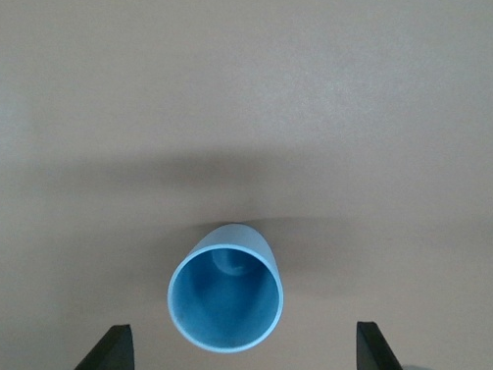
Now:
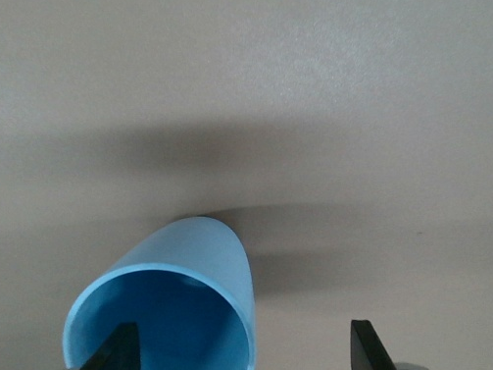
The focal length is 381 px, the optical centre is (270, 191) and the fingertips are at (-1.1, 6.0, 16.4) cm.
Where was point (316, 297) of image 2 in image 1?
[316, 286]
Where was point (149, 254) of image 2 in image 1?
[218, 240]
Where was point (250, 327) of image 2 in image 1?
[280, 287]
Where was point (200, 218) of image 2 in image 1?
[238, 224]
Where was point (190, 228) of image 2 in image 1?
[235, 229]
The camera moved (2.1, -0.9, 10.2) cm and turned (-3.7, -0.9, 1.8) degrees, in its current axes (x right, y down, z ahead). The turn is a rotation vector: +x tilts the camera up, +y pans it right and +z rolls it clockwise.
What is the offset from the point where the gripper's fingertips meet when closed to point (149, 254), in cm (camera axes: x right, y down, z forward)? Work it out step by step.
Same point in image 1: (218, 240)
Lens distortion: small
With the camera's turn undone = (218, 240) rotated by (3.7, 0.9, -1.8) degrees = (226, 217)
Disparity in x = 226 - 149 = 77 px
Pixels from centre = 226 - 270 = -44 px
Depth = (focal length * move right - pixels from centre * move ahead) / disparity = (381 * 2.1 - (-44) * 10.2) / 77 = (800.1 - (-448.8)) / 77 = 1248.9 / 77 = 16.2 cm
Right of the camera = (x - centre x) * depth / focal length = (149 - 270) * 16.2 / 381 = -5.1 cm
Down from the camera = (y - centre y) * depth / focal length = (254 - 191) * 16.2 / 381 = 2.7 cm
Offset = (right, down, depth) - fingertips = (-5.1, 2.7, 16.2) - (-1.1, 6.0, 16.4) = (-4.0, -3.3, -0.2) cm
Between the fingers? no
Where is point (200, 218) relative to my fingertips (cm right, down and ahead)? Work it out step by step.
Same point in image 1: (238, 224)
Lens distortion: small
With the camera's turn undone = (238, 224) rotated by (3.7, 0.9, -1.8) degrees = (245, 200)
Disparity in x = 245 - 200 = 45 px
Pixels from centre = 245 - 270 = -25 px
Depth = (focal length * move right - pixels from centre * move ahead) / disparity = (381 * 2.1 - (-25) * 10.2) / 45 = (800.1 - (-255)) / 45 = 1055.1 / 45 = 23.4 cm
Right of the camera = (x - centre x) * depth / focal length = (200 - 270) * 23.4 / 381 = -4.3 cm
Down from the camera = (y - centre y) * depth / focal length = (218 - 191) * 23.4 / 381 = 1.7 cm
Offset = (right, down, depth) - fingertips = (-4.3, 1.7, 23.4) - (-1.1, 6.0, 16.4) = (-3.2, -4.3, 7.0) cm
Between the fingers? no
